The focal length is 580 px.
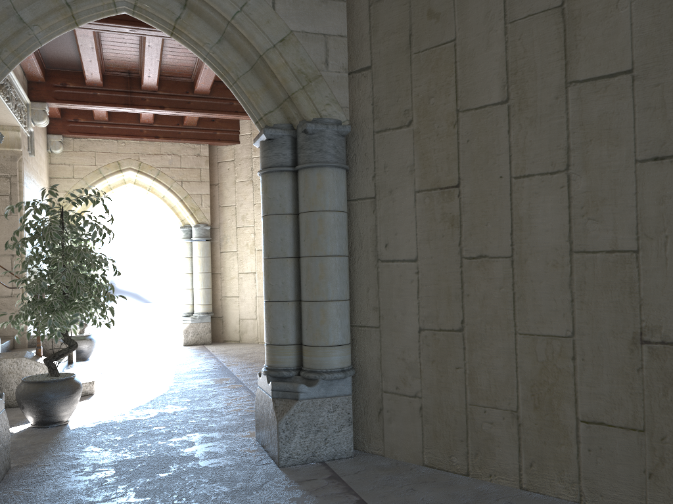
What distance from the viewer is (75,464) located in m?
3.05

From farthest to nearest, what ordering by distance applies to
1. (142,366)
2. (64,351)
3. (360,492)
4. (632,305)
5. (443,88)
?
(142,366) > (64,351) > (443,88) > (360,492) > (632,305)

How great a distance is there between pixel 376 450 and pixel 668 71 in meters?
2.16

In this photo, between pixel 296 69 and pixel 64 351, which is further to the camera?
pixel 64 351

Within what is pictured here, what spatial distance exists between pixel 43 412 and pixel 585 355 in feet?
10.8

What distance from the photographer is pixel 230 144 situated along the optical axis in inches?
338

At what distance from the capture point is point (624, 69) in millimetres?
2217

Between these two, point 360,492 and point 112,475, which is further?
point 112,475

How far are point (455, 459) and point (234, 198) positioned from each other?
6.55 meters

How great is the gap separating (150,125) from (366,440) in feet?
21.3

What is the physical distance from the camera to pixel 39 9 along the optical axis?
2.72 metres

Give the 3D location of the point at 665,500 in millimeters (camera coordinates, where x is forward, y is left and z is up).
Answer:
(2153, -1216, -820)

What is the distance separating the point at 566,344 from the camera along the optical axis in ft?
7.83

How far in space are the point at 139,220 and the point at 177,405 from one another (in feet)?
20.7

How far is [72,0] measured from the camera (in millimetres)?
2776

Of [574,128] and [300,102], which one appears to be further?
[300,102]

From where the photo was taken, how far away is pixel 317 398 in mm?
2971

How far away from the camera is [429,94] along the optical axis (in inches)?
111

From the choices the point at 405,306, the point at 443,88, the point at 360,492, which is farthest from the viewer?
the point at 405,306

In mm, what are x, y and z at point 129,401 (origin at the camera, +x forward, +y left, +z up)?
(4618, 1640, -971)

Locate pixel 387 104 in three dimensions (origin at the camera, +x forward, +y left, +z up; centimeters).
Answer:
(298, -26, 90)

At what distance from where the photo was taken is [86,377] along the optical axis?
516 centimetres

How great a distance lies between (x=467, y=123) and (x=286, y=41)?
102cm
